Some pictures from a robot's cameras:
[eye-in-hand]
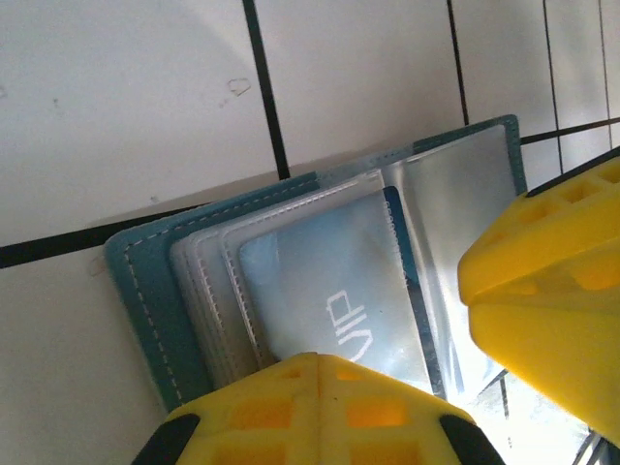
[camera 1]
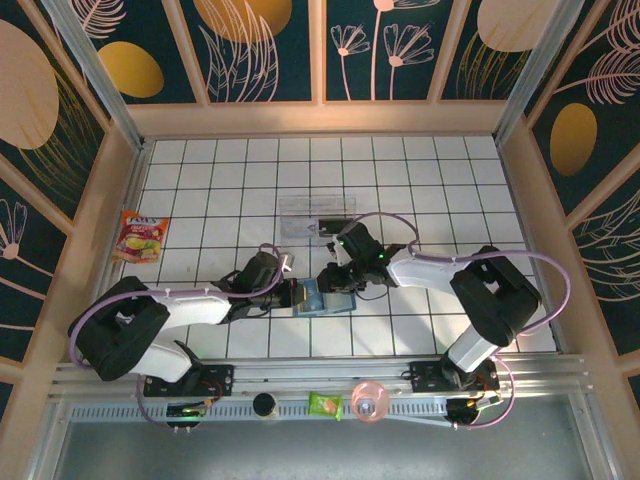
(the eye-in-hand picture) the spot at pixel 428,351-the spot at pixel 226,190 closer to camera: spot at pixel 226,190
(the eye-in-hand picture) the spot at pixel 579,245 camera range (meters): 0.102
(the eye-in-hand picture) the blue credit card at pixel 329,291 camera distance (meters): 0.102
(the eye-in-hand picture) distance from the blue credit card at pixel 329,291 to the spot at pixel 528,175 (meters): 0.155
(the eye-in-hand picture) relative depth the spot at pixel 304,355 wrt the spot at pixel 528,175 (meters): -0.113
